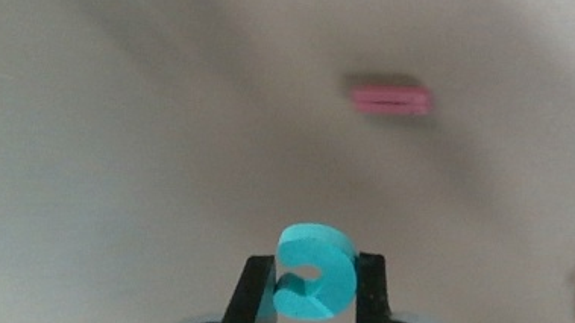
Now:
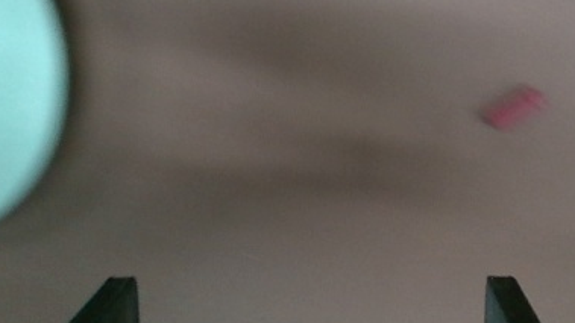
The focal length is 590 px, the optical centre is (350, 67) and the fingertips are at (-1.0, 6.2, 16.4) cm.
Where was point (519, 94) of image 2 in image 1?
[407, 89]
